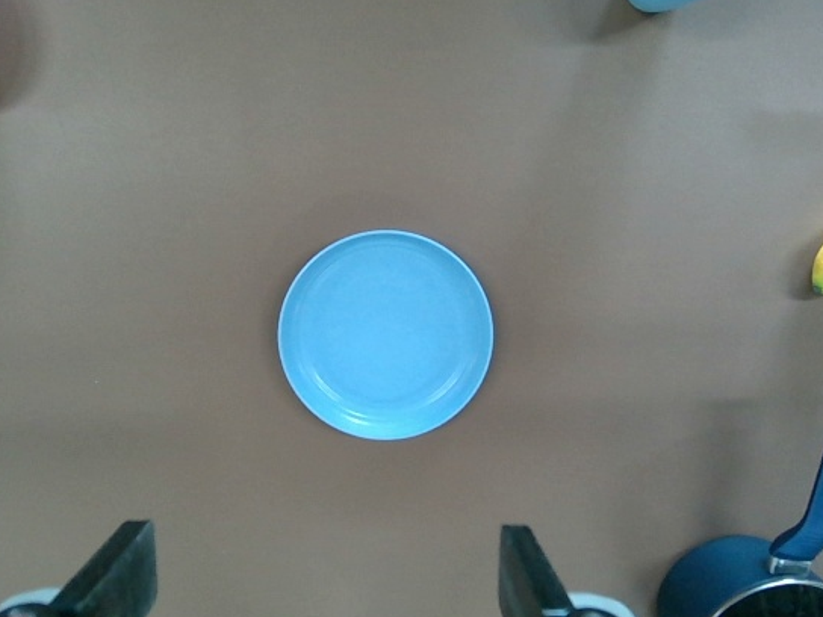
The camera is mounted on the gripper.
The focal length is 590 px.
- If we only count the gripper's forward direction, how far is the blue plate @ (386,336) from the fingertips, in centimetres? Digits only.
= 39.5
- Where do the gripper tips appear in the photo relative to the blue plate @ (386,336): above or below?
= below
